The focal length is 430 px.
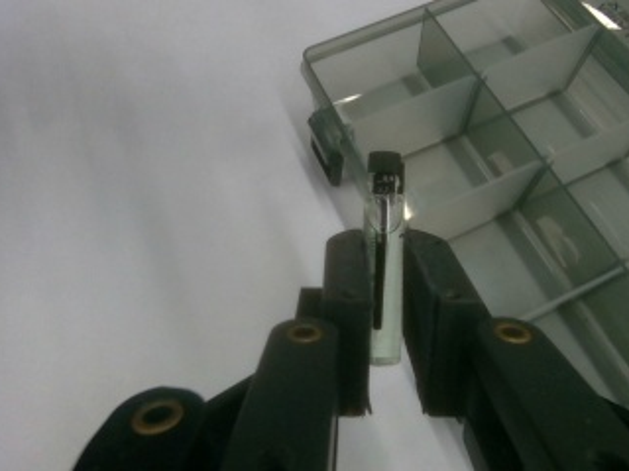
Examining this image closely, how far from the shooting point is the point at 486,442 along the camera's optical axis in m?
0.062

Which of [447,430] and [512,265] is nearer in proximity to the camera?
[447,430]

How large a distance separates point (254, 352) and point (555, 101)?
0.198 metres

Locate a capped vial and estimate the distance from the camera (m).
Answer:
(384, 236), 0.085 m

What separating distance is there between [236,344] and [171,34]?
19.8cm

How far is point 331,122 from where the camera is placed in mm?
183

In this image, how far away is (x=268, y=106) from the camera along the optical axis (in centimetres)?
23.9

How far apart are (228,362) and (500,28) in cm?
22.2

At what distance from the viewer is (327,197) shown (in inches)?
8.34

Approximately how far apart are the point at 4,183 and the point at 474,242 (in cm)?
24.4

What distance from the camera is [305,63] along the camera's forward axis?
193mm

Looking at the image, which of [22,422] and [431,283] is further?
[22,422]

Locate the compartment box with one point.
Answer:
(557, 177)

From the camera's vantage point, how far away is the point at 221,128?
0.236 meters

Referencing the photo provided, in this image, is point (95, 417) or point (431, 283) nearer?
point (431, 283)

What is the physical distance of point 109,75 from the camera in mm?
260

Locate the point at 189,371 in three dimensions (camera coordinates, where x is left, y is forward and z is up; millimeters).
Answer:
(53, 186, -58)

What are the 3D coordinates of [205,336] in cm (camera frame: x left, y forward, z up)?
(4.8, 19.1, -4.5)

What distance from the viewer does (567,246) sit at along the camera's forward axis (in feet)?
0.556
